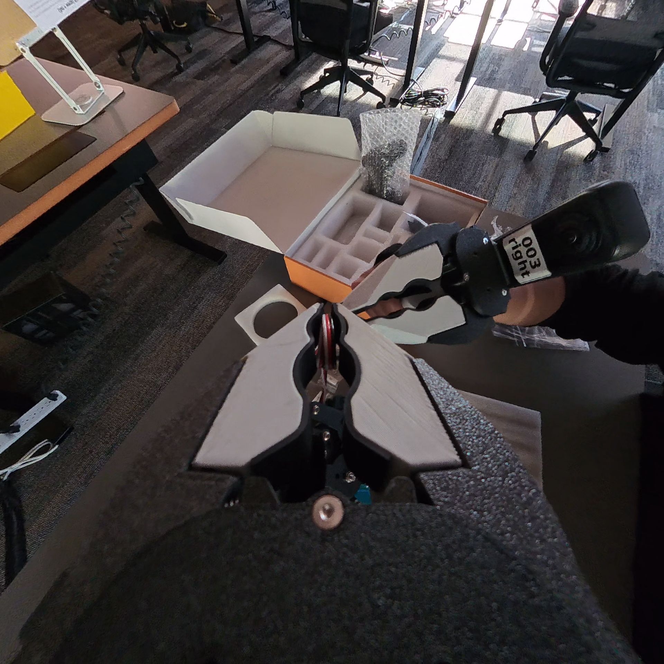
Out of the surface at (169, 425) and the surface at (60, 481), which one is the farther away? Answer in a sentence.
Answer:
The farther one is the surface at (60, 481).
checking depth order, the surface at (653, 288) or the surface at (221, 302) nearer the camera? Answer in a sentence.
Answer:
The surface at (653, 288) is the nearer one.
Okay, the surface at (18, 520) versus the surface at (612, 150): which one's closer to the camera? Answer in a sentence.
Answer:
Pretty sure it's the surface at (18, 520).
What is the depth value of the surface at (655, 2)? Tell me briefly.
Answer:
50.5 inches or so.
Estimate the distance that separates the surface at (169, 425) and the surface at (653, 288). Tell me briefly.
Answer:
Around 19.7 inches.
How much distance lies between the surface at (18, 520) and the surface at (655, 2), point to point? Answer in a sentence.
Answer:
It comes to 135.9 inches.
